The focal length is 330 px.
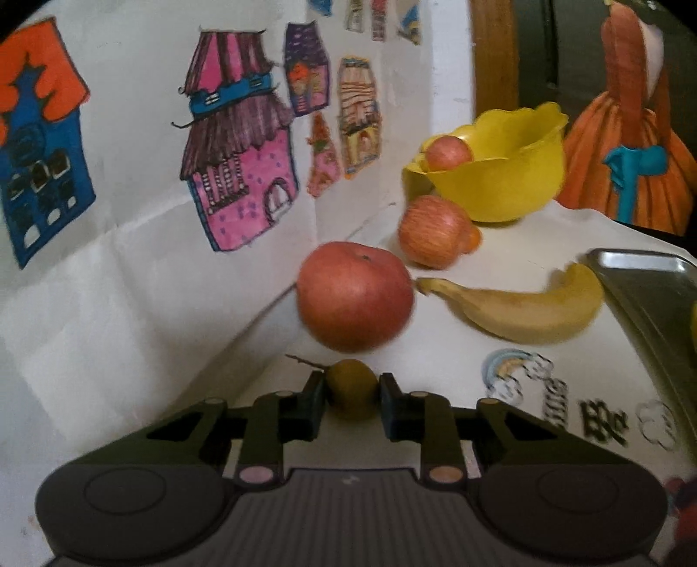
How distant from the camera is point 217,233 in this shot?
13.8cm

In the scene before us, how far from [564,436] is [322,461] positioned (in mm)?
109

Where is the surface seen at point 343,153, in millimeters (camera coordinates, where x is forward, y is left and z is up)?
(228, 6, 114)

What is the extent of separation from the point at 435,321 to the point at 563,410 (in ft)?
0.352

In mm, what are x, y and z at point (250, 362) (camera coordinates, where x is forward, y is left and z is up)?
(175, 57, -34)

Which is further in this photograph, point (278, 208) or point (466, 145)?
point (466, 145)

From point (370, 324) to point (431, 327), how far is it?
5.9cm

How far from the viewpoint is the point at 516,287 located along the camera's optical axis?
25.5 cm

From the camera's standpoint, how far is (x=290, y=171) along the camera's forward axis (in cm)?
17.5

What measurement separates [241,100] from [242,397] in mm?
158

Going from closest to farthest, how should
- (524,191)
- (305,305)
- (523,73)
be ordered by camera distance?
(305,305) → (524,191) → (523,73)

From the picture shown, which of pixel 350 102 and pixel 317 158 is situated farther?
pixel 350 102

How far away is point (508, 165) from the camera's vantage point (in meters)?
0.268

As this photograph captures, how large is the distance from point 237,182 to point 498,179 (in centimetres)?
25.9

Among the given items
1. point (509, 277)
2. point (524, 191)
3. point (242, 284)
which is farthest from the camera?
point (524, 191)

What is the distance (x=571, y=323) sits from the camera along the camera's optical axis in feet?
0.599

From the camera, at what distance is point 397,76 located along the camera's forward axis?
0.294 metres

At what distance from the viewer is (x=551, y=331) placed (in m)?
0.182

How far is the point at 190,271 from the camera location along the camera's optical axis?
0.415 feet

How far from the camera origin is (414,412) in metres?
0.103

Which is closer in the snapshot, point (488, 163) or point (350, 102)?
point (350, 102)

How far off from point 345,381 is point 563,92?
81.1 centimetres

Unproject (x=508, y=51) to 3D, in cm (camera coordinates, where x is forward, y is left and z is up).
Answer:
(35.8, -25.6, 40.9)
